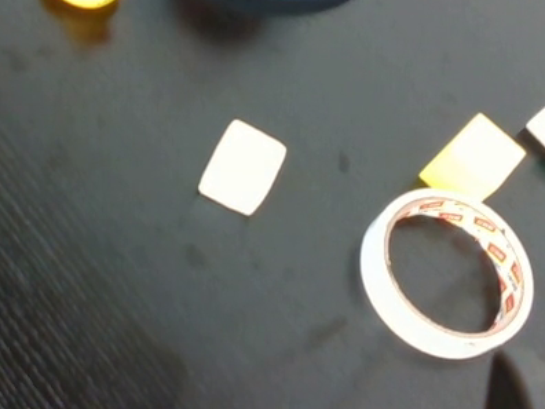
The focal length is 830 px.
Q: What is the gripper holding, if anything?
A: The gripper doesn't appear to be holding anything.
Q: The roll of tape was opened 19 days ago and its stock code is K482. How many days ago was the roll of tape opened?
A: The roll of tape was opened 19 days ago.
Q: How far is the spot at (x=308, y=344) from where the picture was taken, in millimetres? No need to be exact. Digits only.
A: 448
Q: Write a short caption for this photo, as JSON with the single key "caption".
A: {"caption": "A roll of tape and some small block-like objects on a tabletop"}
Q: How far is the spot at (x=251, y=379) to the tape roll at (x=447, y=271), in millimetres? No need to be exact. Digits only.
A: 143
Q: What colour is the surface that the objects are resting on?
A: The surface is dark grey, almost black.
